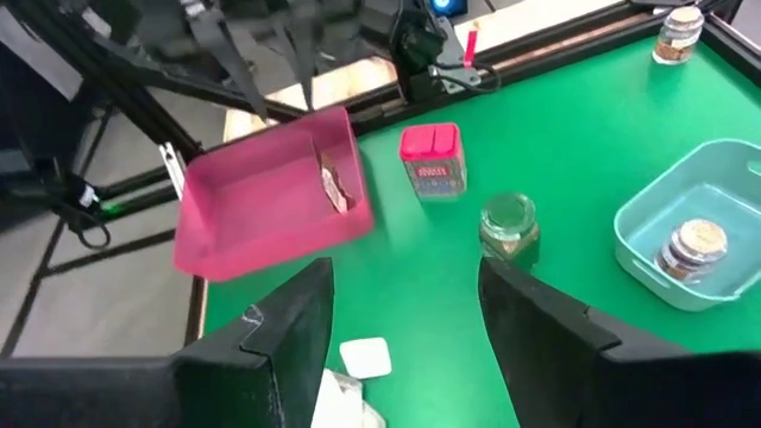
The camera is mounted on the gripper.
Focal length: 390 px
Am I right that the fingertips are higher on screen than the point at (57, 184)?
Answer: No.
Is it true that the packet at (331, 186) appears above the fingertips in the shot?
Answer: Yes.
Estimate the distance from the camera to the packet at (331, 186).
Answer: The depth is 17.7 in.
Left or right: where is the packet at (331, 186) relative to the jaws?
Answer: I'm going with left.
